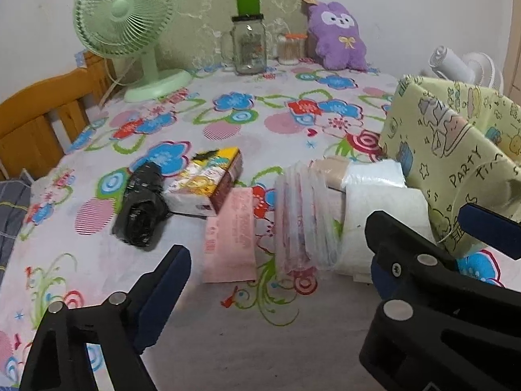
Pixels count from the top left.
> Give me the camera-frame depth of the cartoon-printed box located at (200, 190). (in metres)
0.19
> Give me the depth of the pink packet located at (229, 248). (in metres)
0.17
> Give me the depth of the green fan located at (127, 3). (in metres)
0.28
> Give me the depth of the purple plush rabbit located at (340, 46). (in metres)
0.52
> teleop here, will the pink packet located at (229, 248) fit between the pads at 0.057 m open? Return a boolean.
True
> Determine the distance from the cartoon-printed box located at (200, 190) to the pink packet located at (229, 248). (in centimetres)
5
